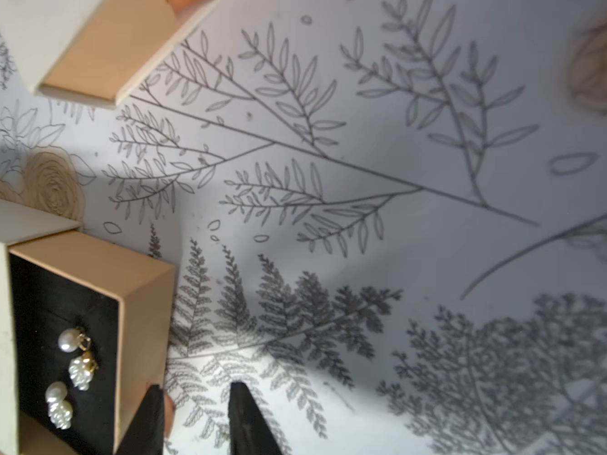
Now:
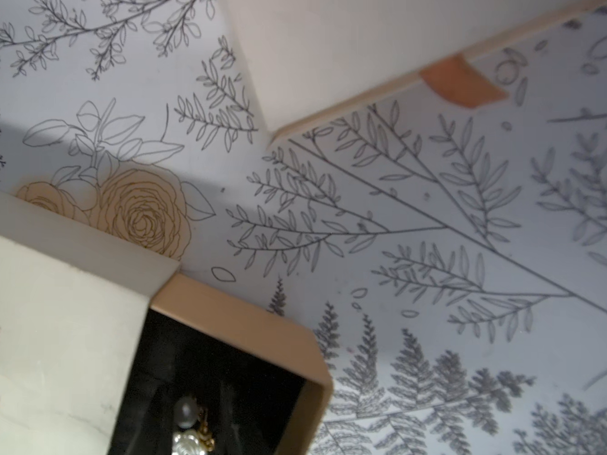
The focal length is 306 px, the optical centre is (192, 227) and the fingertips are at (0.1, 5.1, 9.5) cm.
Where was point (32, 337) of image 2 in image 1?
out of view
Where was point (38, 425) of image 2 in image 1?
out of view
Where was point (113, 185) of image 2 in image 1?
[31, 169]
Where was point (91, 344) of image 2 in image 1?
out of view
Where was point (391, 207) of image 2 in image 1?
[222, 135]
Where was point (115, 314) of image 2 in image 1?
out of view
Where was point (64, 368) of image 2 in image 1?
out of view
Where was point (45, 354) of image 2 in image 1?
out of view
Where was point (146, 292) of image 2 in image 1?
[6, 240]
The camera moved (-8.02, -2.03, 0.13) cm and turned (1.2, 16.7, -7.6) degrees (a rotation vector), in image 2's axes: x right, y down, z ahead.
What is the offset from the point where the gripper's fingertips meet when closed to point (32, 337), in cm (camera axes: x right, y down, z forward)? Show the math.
Same point in image 1: out of view, so can't triangulate
Depth ≈ 8.9 cm
Right of the camera ≈ -4.7 cm
Down from the camera ≈ 3.0 cm
Offset = (right, down, depth) - fingertips = (-4.7, 3.0, 8.9) - (0.1, 5.1, 9.5) = (-4.8, -2.1, -0.6) cm
Between the fingers? no
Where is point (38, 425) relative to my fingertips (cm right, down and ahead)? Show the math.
Same point in image 1: out of view, so can't triangulate
Depth ≈ 9.3 cm
Right of the camera ≈ -4.7 cm
Down from the camera ≈ 5.6 cm
Offset = (right, down, depth) - fingertips = (-4.7, 5.6, 9.3) - (0.1, 5.1, 9.5) = (-4.8, 0.5, -0.2) cm
Between the fingers? maybe
